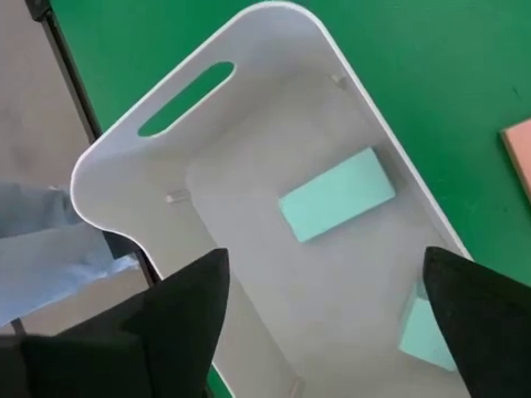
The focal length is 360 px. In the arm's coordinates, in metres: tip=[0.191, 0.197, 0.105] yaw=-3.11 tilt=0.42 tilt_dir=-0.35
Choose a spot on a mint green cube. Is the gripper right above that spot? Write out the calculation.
Mint green cube: at (351, 188)
Going straight down, the gripper lands at: (371, 207)
Error right in the picture ~ -0.010 m
Error up in the picture ~ 0.009 m
Picture right, in the arm's axes = (cos(yaw), sin(yaw)) = (cos(-3.11), sin(-3.11)) = (-1.000, -0.032)
Picture up, in the arm's axes = (-sin(yaw), cos(yaw)) = (0.032, -1.000)
Move = error right * picture right + error up * picture up = -0.010 * (-1.000, -0.032) + 0.009 * (0.032, -1.000) = (0.010, -0.009) m
Goal = tip + move = (0.191, 0.197) + (0.010, -0.009) = (0.201, 0.188) m
Length of the move = sqrt(0.010**2 + (-0.009)**2) = 0.013 m
Lined up (within 0.02 m)? 0.013 < 0.02, so yes
